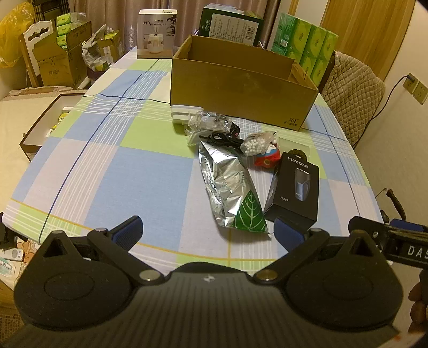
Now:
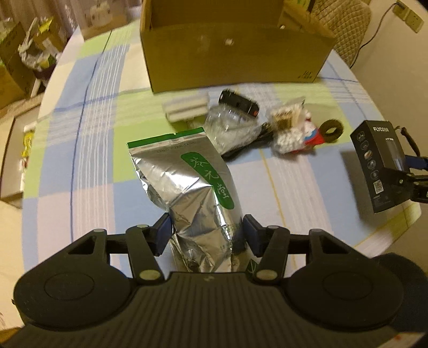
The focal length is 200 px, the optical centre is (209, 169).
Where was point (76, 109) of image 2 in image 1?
[114, 99]
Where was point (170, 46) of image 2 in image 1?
[189, 73]
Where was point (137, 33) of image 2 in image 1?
hidden
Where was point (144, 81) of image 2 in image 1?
[167, 97]
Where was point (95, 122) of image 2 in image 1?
[124, 110]
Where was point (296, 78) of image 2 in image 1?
[282, 122]
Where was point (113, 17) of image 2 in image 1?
[163, 48]
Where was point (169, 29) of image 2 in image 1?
[191, 61]
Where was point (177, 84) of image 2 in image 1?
[188, 103]
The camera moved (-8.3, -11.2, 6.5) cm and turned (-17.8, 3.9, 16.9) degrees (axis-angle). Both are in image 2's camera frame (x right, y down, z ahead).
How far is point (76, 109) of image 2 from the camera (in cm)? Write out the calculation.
In image 1: (114, 99)
Lens distortion: too large to triangulate
Depth by eye ≈ 29.9 cm
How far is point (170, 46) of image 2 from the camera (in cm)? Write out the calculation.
In image 1: (189, 73)
Lens distortion: too large to triangulate
Depth by eye ≈ 23.3 cm
